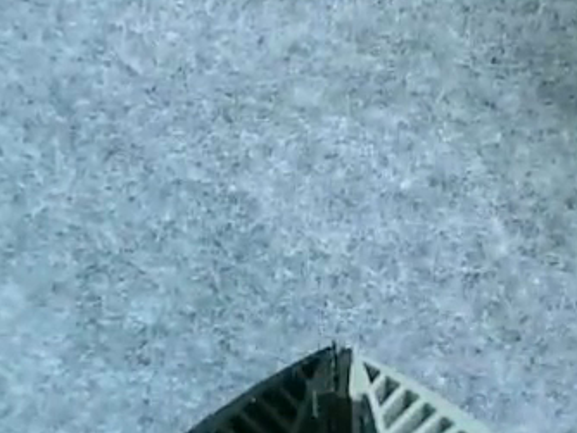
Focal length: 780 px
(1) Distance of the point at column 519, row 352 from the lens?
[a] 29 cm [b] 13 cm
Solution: b
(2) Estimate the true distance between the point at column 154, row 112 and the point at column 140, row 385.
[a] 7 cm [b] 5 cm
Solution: b
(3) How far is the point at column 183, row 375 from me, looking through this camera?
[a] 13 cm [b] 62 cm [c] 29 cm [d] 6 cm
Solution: a
